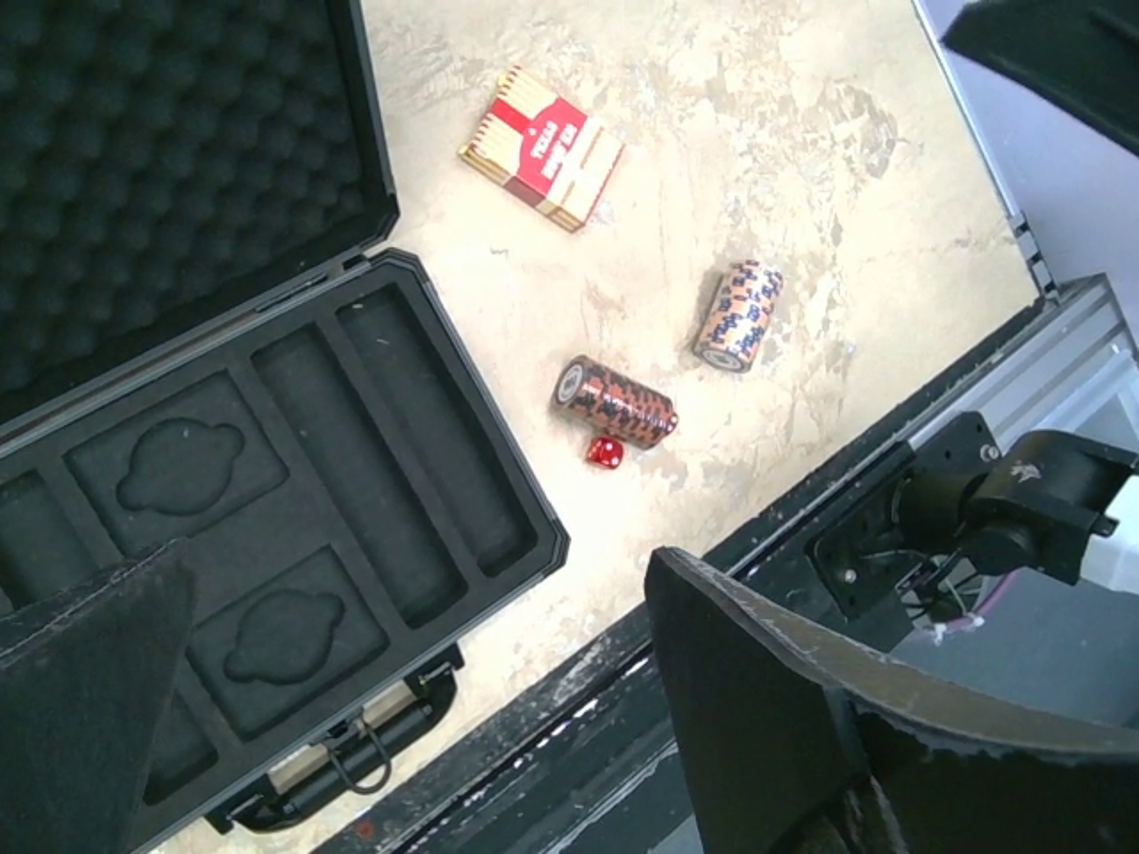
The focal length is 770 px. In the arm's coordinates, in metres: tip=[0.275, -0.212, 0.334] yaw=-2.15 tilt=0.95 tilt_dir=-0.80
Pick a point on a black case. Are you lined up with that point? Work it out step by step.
Black case: at (68, 351)
Where the gripper would land if lowered vertically: (292, 514)
Gap right in the image ≈ -0.111 m
Gap up in the image ≈ 0.079 m
Image right, in the arm's axes = (cos(yaw), sin(yaw)) = (cos(-2.15), sin(-2.15)) = (-0.547, -0.837)
Image up, in the arm's axes = (-sin(yaw), cos(yaw)) = (0.837, -0.547)
Move = gap right × image right + gap up × image up = -0.111 × (-0.547, -0.837) + 0.079 × (0.837, -0.547) = (0.127, 0.050) m
New position = tip + move = (0.275, -0.212) + (0.127, 0.050) = (0.402, -0.162) m
Distance to move = √(0.127² + 0.050²) = 0.136 m
Lined up (within 0.02 m)? 0.136 ≥ 0.02, so no
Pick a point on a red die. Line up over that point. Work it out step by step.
Red die: at (607, 452)
Where the gripper would land if lowered vertically: (292, 514)
Gap right in the image ≈ 0.208 m
Gap up in the image ≈ 0.039 m
Image right, in the arm's axes = (cos(yaw), sin(yaw)) = (cos(-2.15), sin(-2.15)) = (-0.547, -0.837)
Image up, in the arm's axes = (-sin(yaw), cos(yaw)) = (0.837, -0.547)
Move = gap right × image right + gap up × image up = 0.208 × (-0.547, -0.837) + 0.039 × (0.837, -0.547) = (-0.081, -0.195) m
New position = tip + move = (0.275, -0.212) + (-0.081, -0.195) = (0.194, -0.407) m
Distance to move = √((-0.081)² + (-0.195)²) = 0.211 m
Already lined up (within 0.02 m)? 0.211 ≥ 0.02, so no
